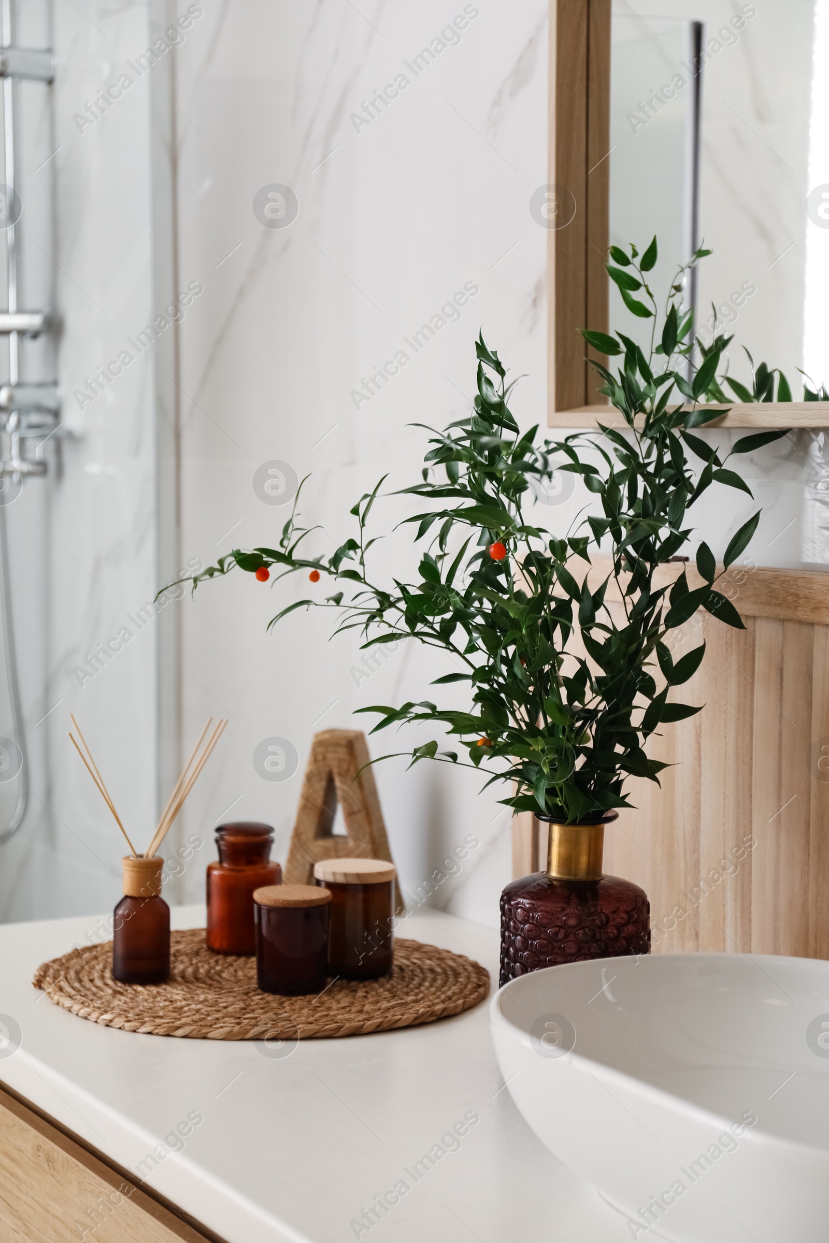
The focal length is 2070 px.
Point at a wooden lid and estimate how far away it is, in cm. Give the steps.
Pixel: (354, 871)
Edge pixels: (313, 870), (397, 871)
Size in pixels = sqrt((397 - 313)^2 + (871 - 870)^2) = 84 px
Physical size ≈ 7.1 cm
Distance = focal length * physical size / size in pixels = 2070 * 7.1 / 84 = 175.0 cm
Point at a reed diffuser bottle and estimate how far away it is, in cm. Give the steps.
Pixel: (147, 873)
Edge pixels: (134, 982), (209, 719)
Size in pixels = sqrt((209 - 134)^2 + (982 - 719)^2) = 273 px
Physical size ≈ 22.9 cm
Distance = focal length * physical size / size in pixels = 2070 * 22.9 / 273 = 173.6 cm
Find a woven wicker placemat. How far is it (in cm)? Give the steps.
Pixel: (253, 1011)
Edge pixels: (32, 981), (487, 992)
Size in pixels = sqrt((487 - 32)^2 + (992 - 981)^2) = 455 px
Physical size ≈ 37.2 cm
Distance = focal length * physical size / size in pixels = 2070 * 37.2 / 455 = 169.2 cm
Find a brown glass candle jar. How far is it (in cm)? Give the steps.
Pixel: (238, 884)
Edge pixels: (225, 952), (250, 821)
Size in pixels = sqrt((250 - 225)^2 + (952 - 821)^2) = 133 px
Physical size ≈ 11.8 cm
Distance = focal length * physical size / size in pixels = 2070 * 11.8 / 133 = 183.7 cm
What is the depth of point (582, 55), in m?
1.690
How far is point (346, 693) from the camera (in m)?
2.126
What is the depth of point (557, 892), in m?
1.547
